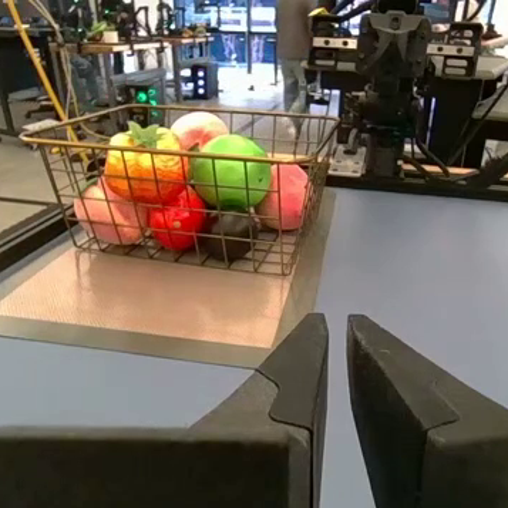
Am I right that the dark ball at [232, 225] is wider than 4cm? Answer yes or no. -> yes
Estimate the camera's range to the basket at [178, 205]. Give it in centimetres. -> 46.5cm
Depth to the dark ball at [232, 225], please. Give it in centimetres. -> 48.5cm
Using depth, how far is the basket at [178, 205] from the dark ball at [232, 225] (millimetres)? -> 59mm
